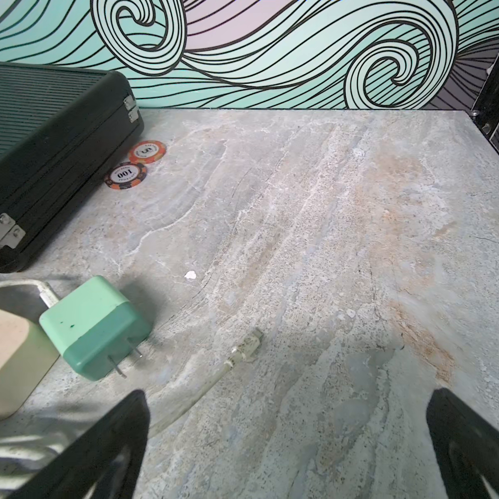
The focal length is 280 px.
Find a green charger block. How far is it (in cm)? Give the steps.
Position in the image: (94, 326)
Edge pixels: (65, 296), (122, 358)
Span in the image = sqrt((122 - 65)^2 + (358 - 296)^2) = 84 px
Actual span: about 5.2 cm
Depth = focal length * actual span / span in the image = 280 * 5.2 / 84 = 17.3 cm
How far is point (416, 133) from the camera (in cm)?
36.7
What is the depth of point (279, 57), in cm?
38.3
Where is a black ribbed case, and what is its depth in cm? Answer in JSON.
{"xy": [2, 139], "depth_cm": 21.2}
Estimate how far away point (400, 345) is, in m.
0.19
